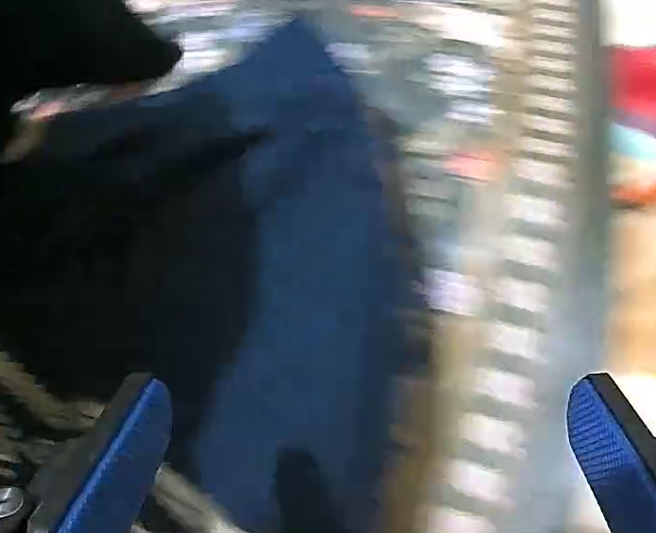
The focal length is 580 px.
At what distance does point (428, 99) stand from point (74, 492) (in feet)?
0.82

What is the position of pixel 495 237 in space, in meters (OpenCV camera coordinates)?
(0.069, -0.012, 0.235)

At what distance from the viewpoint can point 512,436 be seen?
0.628 ft

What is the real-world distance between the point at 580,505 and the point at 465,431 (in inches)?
1.93

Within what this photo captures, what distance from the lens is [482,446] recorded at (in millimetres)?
192

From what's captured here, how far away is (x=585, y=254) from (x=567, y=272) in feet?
0.04

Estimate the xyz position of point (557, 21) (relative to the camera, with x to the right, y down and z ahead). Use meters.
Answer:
(0.137, -0.148, 0.313)

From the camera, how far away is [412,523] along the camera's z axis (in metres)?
0.18

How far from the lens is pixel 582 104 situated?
0.869 ft

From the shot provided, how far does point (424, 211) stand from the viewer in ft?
0.83

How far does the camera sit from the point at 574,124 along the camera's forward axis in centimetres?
25.7

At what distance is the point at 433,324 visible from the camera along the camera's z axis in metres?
0.22

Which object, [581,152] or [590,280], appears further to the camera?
[581,152]

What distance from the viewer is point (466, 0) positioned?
14.09 inches

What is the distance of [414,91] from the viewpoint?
28.3 cm

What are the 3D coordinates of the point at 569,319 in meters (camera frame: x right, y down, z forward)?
(0.090, 0.021, 0.207)

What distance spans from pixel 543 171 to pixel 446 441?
0.410ft

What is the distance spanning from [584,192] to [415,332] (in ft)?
0.32

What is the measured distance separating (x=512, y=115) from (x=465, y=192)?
0.05 metres
